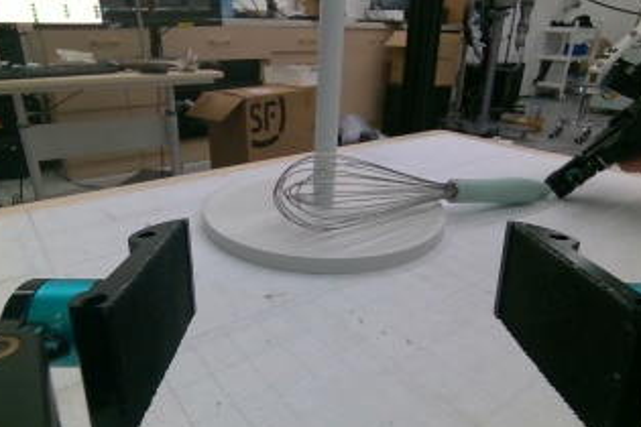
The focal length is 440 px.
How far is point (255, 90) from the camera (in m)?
1.971
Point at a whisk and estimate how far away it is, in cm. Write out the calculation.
Pixel: (336, 192)
Endpoints: (273, 193), (548, 193)
Apparent span = 548 − 273 = 275 px
Actual span ≈ 27.2 cm
Depth = focal length × actual span ÷ apparent span = 440 × 27.2 ÷ 275 = 43.5 cm
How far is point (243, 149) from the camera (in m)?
1.906
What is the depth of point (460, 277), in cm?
30.2
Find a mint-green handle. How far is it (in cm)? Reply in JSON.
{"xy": [485, 190], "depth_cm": 40.6}
